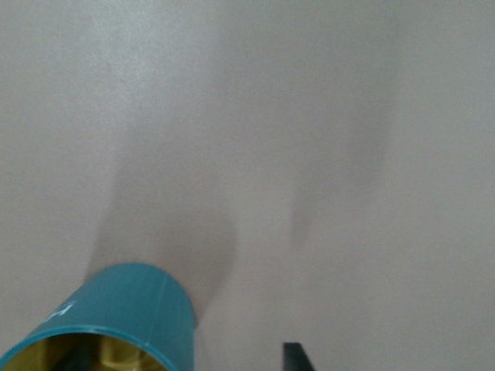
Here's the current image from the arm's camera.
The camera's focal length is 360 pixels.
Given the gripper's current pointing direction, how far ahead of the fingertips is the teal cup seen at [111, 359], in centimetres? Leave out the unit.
5.8
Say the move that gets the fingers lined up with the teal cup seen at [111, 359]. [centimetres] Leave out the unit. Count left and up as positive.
5.1, -3.4
